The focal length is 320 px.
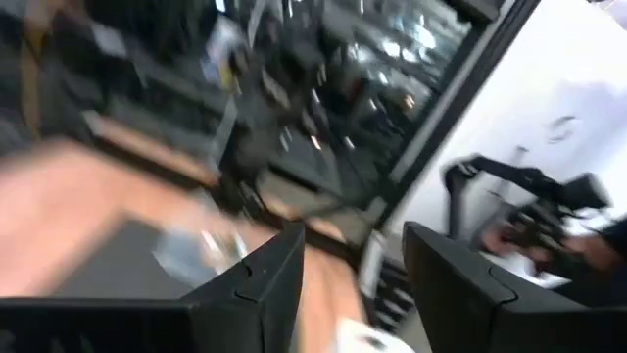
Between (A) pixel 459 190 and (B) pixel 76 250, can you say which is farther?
(A) pixel 459 190

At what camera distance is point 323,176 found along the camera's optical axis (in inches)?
44.52

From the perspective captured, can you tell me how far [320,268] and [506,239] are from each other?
0.43 meters

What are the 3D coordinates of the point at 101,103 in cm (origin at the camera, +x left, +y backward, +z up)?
(127.5, -186.6, 45.4)

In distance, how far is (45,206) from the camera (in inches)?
19.07

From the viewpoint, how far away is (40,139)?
615mm

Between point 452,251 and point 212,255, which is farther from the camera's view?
point 212,255

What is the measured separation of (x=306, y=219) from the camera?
82.3 centimetres

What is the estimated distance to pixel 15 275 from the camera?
1.228 ft

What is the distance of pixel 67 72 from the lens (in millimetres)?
1814

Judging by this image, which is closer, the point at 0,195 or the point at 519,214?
the point at 0,195

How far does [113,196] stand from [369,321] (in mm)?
558

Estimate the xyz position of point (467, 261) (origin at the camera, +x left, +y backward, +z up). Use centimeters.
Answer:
(-3.5, -7.4, -1.9)

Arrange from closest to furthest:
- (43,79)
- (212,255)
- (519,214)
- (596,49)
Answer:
(212,255) → (519,214) → (596,49) → (43,79)

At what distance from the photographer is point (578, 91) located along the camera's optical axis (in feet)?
3.87

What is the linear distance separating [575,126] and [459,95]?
934mm

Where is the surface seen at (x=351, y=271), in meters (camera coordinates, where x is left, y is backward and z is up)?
(-0.088, -0.797, -0.229)

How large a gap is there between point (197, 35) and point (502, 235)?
3.924ft

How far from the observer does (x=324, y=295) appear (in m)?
0.65

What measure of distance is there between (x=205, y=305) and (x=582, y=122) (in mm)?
1613

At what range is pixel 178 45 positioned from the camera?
1175 mm

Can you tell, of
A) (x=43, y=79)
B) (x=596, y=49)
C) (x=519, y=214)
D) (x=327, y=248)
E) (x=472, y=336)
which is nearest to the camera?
(x=472, y=336)

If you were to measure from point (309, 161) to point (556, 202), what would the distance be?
750 millimetres
